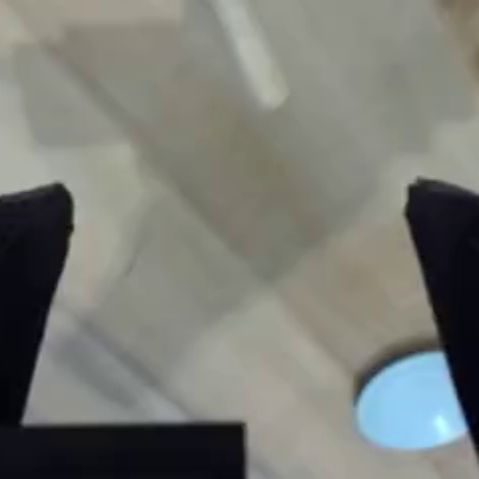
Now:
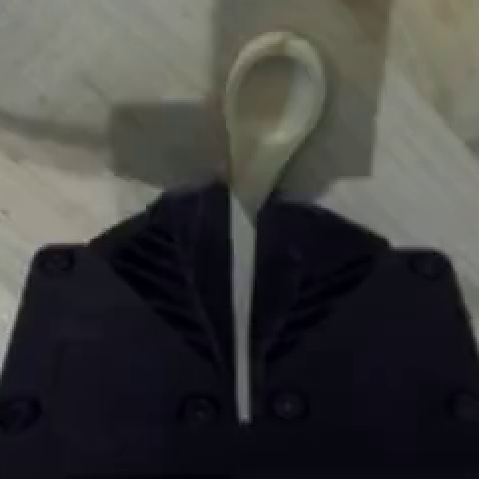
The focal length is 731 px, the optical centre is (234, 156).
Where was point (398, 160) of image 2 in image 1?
out of view
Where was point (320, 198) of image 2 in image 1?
out of view
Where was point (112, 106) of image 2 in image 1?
out of view
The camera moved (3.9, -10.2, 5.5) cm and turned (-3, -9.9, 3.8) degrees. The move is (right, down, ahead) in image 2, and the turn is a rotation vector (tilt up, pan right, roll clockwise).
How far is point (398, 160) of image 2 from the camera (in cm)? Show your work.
Same point in image 1: out of view, so can't triangulate
Depth by eye ≈ 20.1 cm
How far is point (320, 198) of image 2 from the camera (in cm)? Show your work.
Same point in image 1: out of view, so can't triangulate
Depth by eye ≈ 20.9 cm
